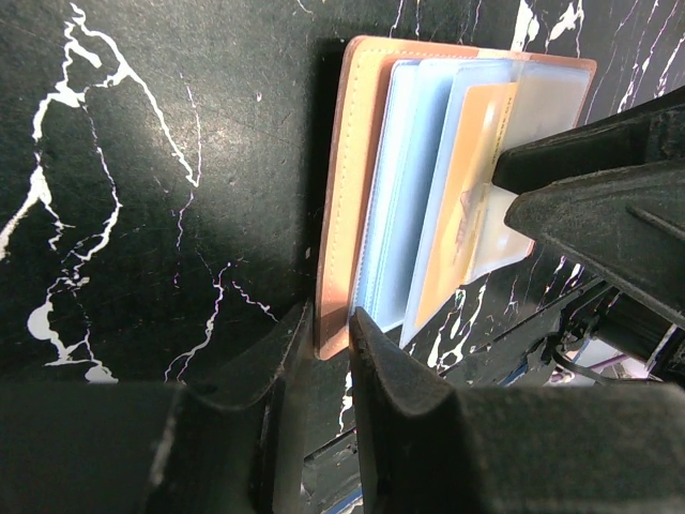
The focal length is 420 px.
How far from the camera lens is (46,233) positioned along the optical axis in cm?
8.7

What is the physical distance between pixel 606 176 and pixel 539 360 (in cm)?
31.0

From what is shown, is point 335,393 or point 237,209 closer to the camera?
point 237,209

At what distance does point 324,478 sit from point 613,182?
19.6cm

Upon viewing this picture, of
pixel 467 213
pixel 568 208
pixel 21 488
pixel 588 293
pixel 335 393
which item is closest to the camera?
pixel 21 488

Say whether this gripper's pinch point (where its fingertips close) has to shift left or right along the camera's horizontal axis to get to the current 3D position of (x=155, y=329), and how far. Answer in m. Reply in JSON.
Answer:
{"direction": "left", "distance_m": 0.047}

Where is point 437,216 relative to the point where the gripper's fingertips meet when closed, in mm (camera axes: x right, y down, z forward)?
(39, -34, 3)

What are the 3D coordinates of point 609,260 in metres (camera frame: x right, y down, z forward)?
(0.090, 0.000, 0.137)

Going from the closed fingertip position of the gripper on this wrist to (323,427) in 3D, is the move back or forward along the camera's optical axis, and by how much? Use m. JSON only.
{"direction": "forward", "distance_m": 0.048}

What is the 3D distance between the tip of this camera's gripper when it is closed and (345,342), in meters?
0.02

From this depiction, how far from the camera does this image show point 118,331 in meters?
0.11

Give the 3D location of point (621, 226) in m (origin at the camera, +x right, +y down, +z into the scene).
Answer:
(0.091, -0.011, 0.132)

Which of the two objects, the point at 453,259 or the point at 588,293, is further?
the point at 588,293

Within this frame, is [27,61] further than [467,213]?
No

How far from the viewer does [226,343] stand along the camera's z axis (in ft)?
0.44

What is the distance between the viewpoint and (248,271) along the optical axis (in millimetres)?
126

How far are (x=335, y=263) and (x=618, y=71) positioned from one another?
20.3cm

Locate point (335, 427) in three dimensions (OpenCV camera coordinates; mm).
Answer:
(0, 82, 205)

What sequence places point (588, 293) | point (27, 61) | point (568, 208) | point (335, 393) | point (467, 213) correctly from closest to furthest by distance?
point (27, 61) < point (568, 208) < point (467, 213) < point (335, 393) < point (588, 293)

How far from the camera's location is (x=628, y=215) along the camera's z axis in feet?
0.43

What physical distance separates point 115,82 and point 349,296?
9.3 cm

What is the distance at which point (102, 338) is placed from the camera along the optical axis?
0.11m

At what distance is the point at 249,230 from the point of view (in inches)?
4.71

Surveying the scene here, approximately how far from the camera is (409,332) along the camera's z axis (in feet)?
0.58

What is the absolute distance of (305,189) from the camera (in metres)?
0.12

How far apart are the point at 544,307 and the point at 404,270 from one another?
0.23m

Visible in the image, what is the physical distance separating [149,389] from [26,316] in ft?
0.26
